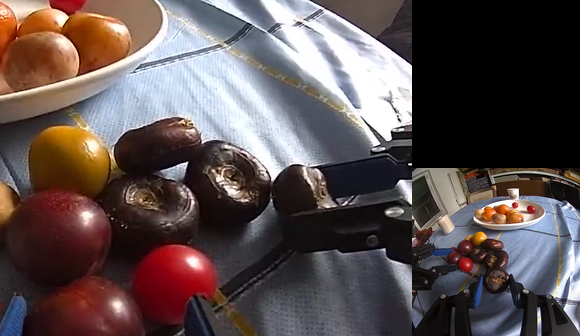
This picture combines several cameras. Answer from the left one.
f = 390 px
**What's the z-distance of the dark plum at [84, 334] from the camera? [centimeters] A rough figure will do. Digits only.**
10

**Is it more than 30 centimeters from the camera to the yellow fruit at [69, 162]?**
No

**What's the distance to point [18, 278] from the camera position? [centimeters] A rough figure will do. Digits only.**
14

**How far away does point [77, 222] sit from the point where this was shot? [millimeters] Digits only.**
127

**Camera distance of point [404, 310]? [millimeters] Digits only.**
164

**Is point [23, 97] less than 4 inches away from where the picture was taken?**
No

